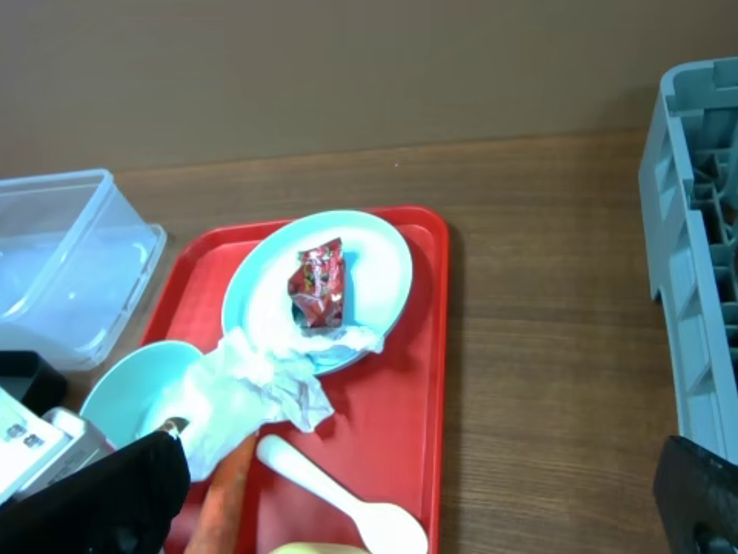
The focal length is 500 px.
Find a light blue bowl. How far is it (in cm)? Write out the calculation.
Pixel: (152, 368)
Endpoints: (115, 365), (156, 397)
Apparent size = √((156 - 115)² + (397 - 365)²) = 52 px
Real size ≈ 4.5 cm
Depth = focal length · real size / apparent size = 500 · 4.5 / 52 = 43.3 cm
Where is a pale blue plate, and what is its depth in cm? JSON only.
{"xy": [375, 246], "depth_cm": 48.1}
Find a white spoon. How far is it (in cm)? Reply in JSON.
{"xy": [392, 533], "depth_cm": 32.6}
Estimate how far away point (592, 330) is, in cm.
39.4
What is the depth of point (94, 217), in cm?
48.3
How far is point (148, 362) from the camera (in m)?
0.43
